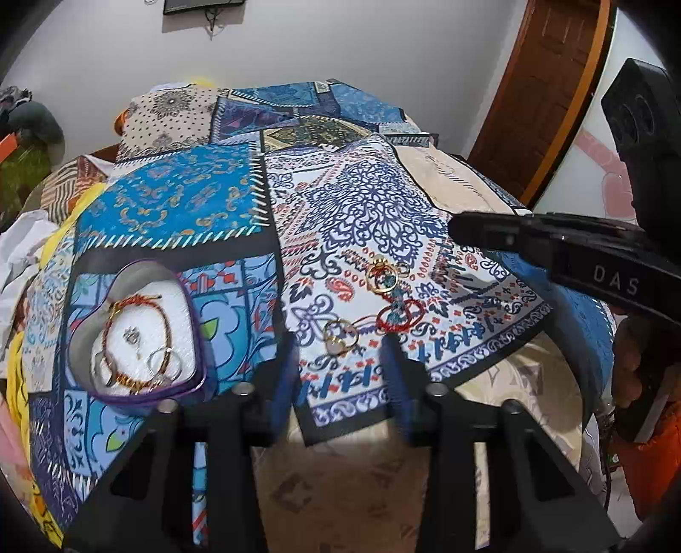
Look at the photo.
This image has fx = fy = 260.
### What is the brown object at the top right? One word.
Door

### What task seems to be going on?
Sorting jewelry into a box

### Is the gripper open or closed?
Open

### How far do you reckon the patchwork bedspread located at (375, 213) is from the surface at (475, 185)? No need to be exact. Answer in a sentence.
A straight line from the patchwork bedspread located at (375, 213) to the surface at (475, 185) would be 0.23 meters long.

